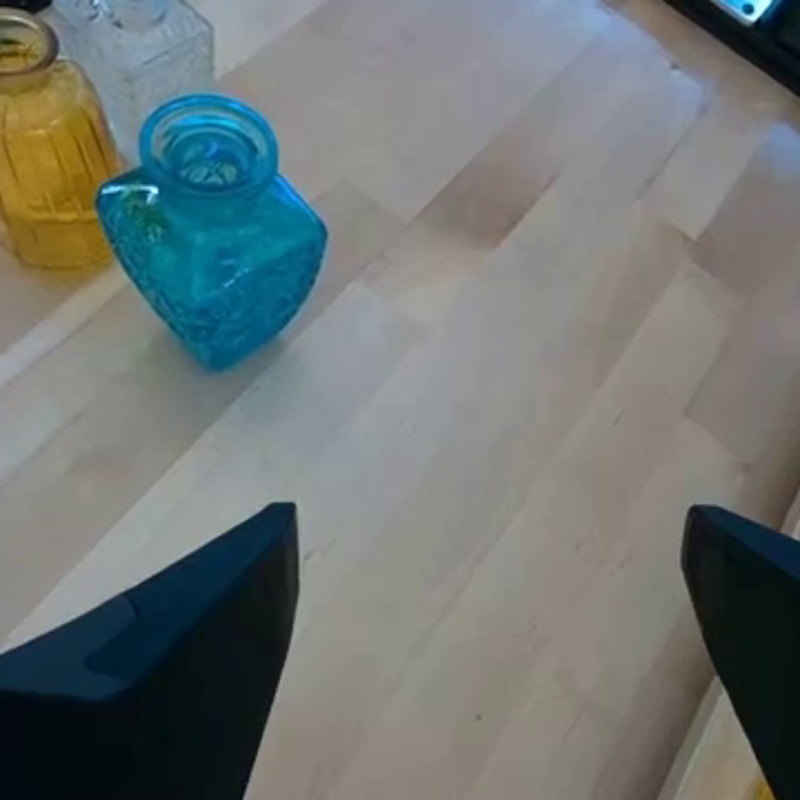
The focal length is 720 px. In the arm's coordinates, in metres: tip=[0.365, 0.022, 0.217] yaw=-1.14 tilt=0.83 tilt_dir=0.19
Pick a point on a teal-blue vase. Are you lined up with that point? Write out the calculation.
Teal-blue vase: pixel (218, 234)
Where the gripper would land, going straight down: (315, 673)
Offset right in the image ≈ -0.057 m
Offset up in the image ≈ 0.142 m
Image right, in the arm's axes = (cos(yaw), sin(yaw)) = (cos(-1.14), sin(-1.14)) = (0.418, -0.909)
Image up, in the arm's axes = (-sin(yaw), cos(yaw)) = (0.909, 0.418)
Move = offset right * image right + offset up * image up = -0.057 * (0.418, -0.909) + 0.142 * (0.909, 0.418) = (0.105, 0.111) m
New position = tip + move = (0.365, 0.022) + (0.105, 0.111) = (0.470, 0.133) m
Distance to move = sqrt(0.105^2 + 0.111^2) = 0.153 m
Lined up (within 0.02 m)? 0.153 >= 0.02, so no
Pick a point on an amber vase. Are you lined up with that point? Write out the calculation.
Amber vase: pixel (30, 123)
Where the gripper would land, going straight down: (315, 673)
Offset right in the image ≈ -0.136 m
Offset up in the image ≈ 0.191 m
Image right, in the arm's axes = (cos(yaw), sin(yaw)) = (cos(-1.14), sin(-1.14)) = (0.418, -0.909)
Image up, in the arm's axes = (-sin(yaw), cos(yaw)) = (0.909, 0.418)
Move = offset right * image right + offset up * image up = -0.136 * (0.418, -0.909) + 0.191 * (0.909, 0.418) = (0.117, 0.203) m
New position = tip + move = (0.365, 0.022) + (0.117, 0.203) = (0.482, 0.225) m
Distance to move = sqrt(0.117^2 + 0.203^2) = 0.234 m
Lined up (within 0.02 m)? 0.234 >= 0.02, so no
